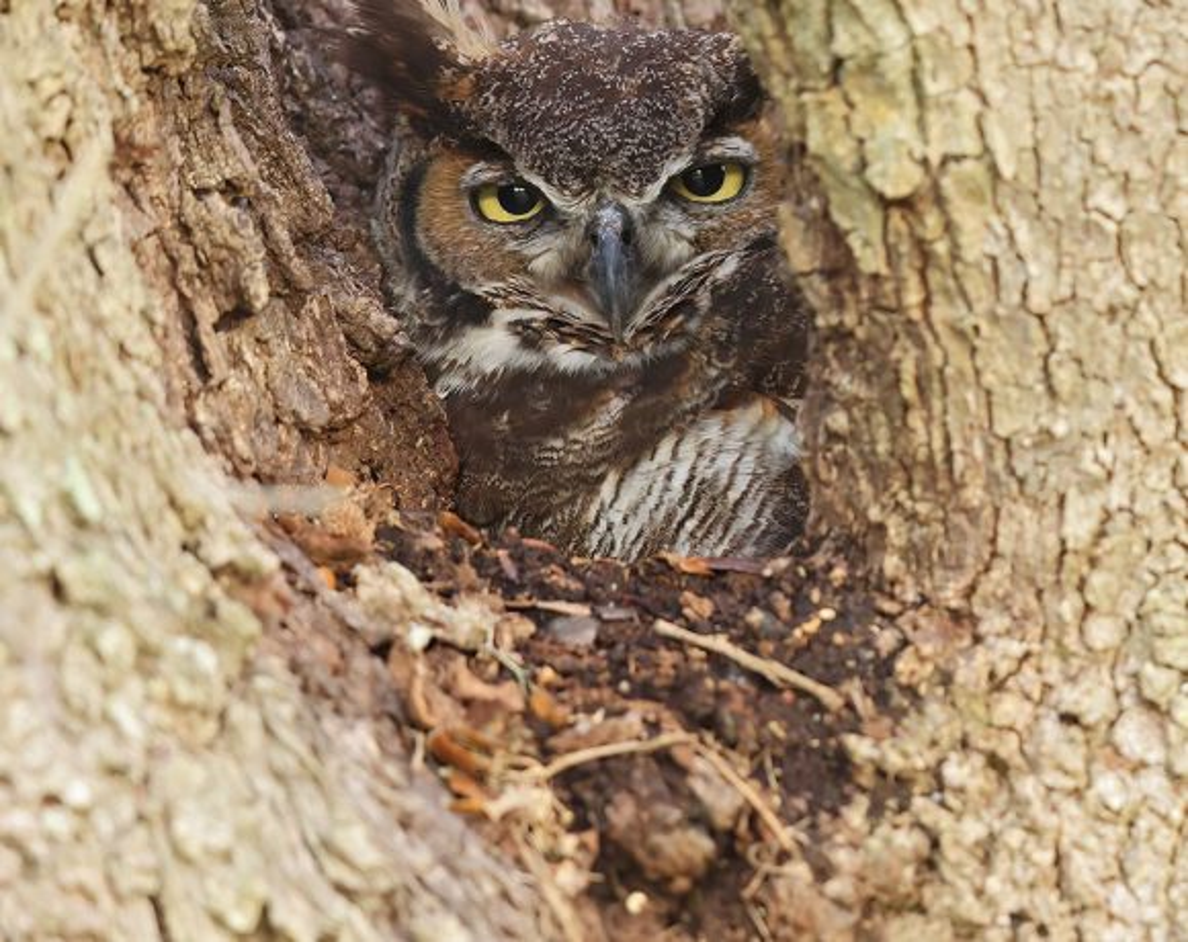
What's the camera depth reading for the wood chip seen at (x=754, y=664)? 662 mm, roughly.
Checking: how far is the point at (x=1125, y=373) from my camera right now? Depth: 647 mm.
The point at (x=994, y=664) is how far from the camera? Around 657 mm.
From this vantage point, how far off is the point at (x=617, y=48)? That's 865 mm.
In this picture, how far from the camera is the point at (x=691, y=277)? Depth: 881 mm.
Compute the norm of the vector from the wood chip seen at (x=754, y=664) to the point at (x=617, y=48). Straight line: 300 mm.
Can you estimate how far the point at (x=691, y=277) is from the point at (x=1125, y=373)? About 265 mm apart.
